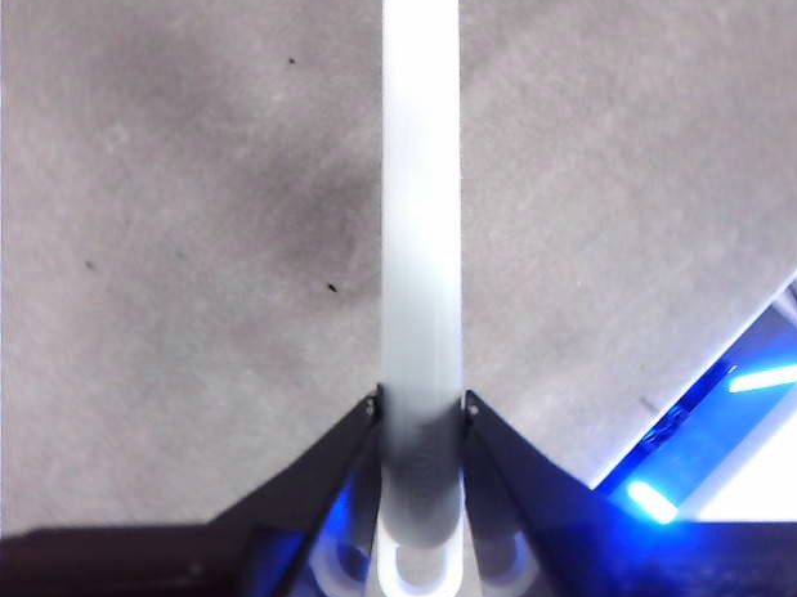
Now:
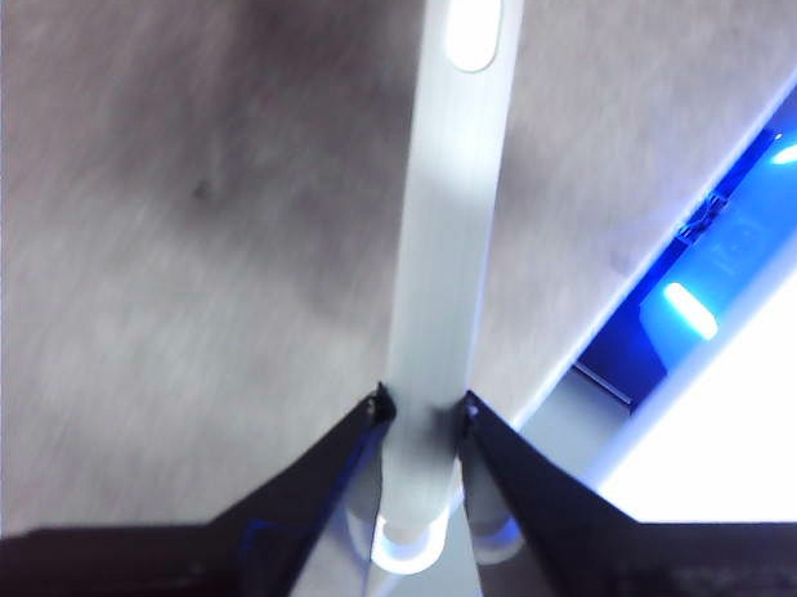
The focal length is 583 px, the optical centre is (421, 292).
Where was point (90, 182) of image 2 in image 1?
[242, 268]
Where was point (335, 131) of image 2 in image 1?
hidden
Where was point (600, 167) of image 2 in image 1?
[638, 330]
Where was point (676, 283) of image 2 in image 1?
[640, 482]
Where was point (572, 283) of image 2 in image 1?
[609, 414]
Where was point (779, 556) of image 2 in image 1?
on the gripper
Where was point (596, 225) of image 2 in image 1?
[632, 372]
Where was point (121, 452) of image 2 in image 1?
[189, 501]
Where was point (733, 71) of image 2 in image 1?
[735, 282]
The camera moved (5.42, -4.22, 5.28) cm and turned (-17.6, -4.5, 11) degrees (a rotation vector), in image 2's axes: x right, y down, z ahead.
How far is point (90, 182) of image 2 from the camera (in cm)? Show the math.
Match in image 1: (242, 268)
Lens distortion: small
Without the rotation = (242, 268) rotated by (17.6, 4.5, -11) degrees = (264, 117)
Shift in x = 264 − 90 = 174 px
Pixels from centre = 264 − 421 = -157 px
Depth = (focal length × move right − pixels from centre × move ahead) ÷ shift = (583 × 5.42 − (-157) × 5.28) ÷ 174 = (3159.86 − (-828.96)) ÷ 174 = 3988.82 ÷ 174 = 22.9 cm
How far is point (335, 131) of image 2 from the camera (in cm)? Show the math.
Match in image 1: hidden, so can't triangulate
Estimated depth ≈ 21.3 cm
